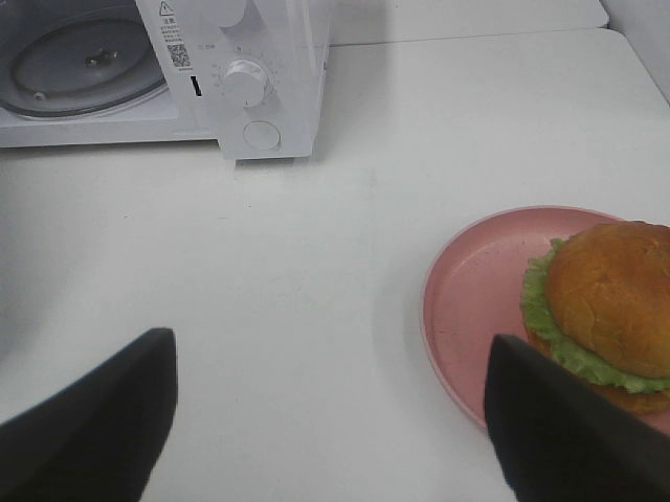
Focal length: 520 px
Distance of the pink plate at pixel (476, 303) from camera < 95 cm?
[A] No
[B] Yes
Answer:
[B] Yes
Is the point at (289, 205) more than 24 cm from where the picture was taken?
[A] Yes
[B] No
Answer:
[A] Yes
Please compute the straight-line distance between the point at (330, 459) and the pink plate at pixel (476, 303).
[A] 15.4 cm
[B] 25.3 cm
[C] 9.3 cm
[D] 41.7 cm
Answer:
[A] 15.4 cm
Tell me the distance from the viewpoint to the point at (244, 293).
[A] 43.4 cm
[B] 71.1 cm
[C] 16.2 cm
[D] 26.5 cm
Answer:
[A] 43.4 cm
